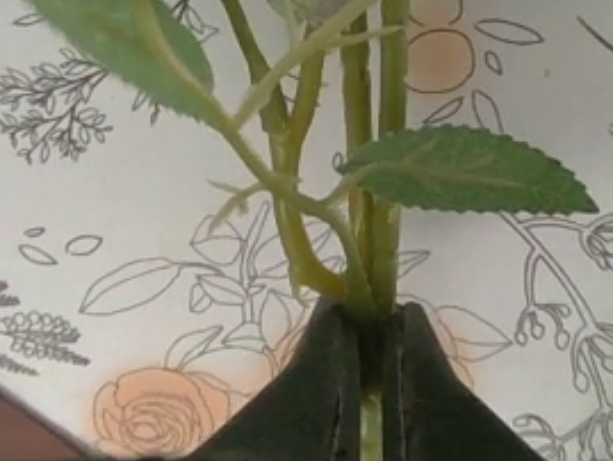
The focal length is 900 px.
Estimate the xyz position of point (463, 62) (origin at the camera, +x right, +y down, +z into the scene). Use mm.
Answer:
(26, -28, 146)

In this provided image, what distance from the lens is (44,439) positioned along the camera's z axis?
0.181 metres

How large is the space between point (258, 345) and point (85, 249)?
0.036 metres

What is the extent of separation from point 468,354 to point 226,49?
0.238 ft

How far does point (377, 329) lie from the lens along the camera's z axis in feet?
0.425

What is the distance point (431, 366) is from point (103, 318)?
8.1cm

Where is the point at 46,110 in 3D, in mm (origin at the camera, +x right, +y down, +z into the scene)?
(-43, -20, 153)

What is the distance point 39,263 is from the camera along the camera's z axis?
0.166 meters

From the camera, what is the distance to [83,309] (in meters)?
0.169

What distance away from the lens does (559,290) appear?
163 millimetres

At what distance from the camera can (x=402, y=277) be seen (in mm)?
163

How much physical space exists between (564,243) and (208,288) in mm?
65

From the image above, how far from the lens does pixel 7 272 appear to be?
0.167 m

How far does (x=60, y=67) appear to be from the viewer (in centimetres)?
15.0

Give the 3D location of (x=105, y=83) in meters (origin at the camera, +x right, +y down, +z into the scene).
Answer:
(-0.033, -0.024, 0.151)

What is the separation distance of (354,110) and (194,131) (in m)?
0.032

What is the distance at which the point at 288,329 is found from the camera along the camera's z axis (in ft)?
0.555

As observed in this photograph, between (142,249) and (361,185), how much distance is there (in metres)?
0.055
